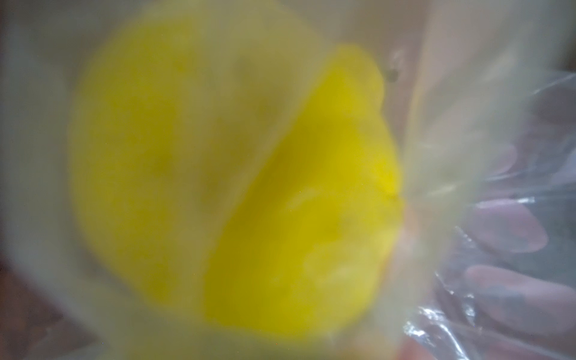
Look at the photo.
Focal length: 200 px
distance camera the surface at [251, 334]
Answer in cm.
Approximately 6.5 cm.
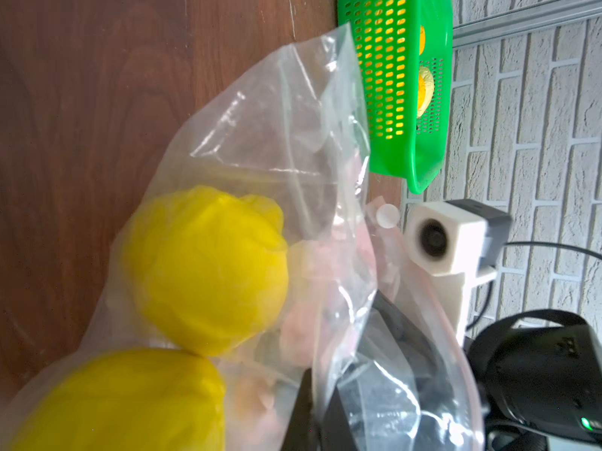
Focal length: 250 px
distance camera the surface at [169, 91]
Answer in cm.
Approximately 14.7 cm.
